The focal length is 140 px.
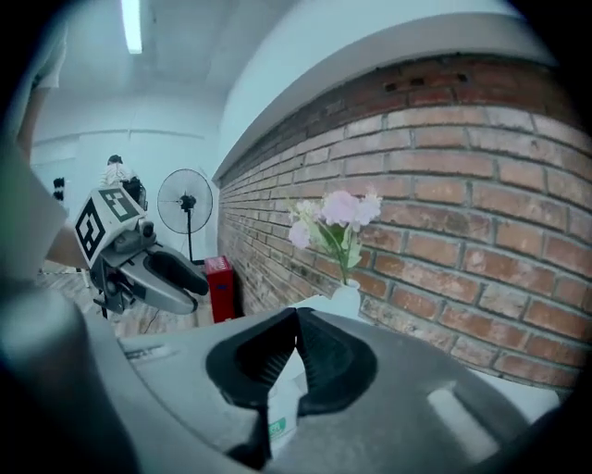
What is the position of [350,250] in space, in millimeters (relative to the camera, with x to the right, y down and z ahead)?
(98, 23, 248)

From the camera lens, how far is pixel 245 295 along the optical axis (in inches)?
41.38

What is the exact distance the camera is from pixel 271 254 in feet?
2.30

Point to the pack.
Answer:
[277, 411]

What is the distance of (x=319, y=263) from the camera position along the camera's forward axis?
1.489 ft

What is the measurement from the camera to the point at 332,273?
1.358 feet

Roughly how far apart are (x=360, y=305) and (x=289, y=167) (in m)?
0.59

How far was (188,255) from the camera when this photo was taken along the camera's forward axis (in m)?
1.76

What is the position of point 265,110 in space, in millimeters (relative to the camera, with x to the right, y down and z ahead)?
(-139, -550, 469)

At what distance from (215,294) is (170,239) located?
4.523 ft

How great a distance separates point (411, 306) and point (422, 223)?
0.606ft

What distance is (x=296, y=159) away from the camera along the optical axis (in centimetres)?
53.7

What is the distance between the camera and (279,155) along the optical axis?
63.5 cm

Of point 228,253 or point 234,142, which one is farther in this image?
point 228,253

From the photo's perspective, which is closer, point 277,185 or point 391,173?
point 391,173

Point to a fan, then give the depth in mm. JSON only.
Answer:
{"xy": [184, 200], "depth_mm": 1388}

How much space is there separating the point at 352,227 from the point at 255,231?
0.72 m

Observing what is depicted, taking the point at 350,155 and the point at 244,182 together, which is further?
the point at 244,182

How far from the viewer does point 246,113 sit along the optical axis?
0.62 meters
